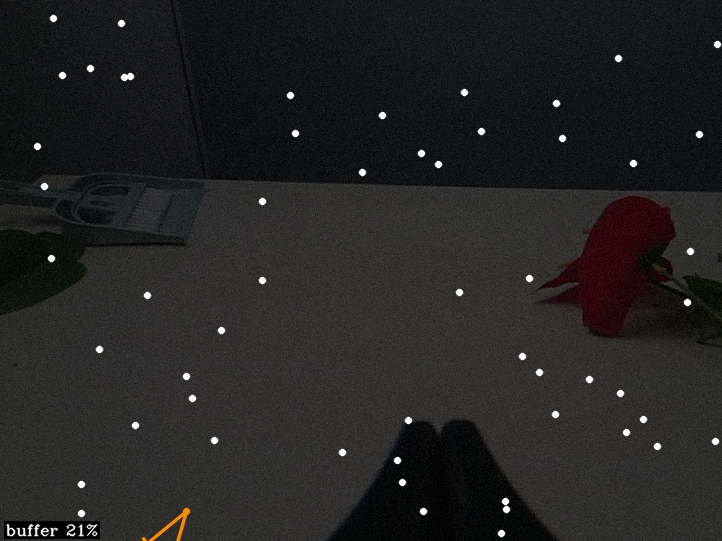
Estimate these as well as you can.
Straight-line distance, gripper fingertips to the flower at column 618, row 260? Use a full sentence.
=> The flower at column 618, row 260 sits 331 mm from the gripper's fingertips.
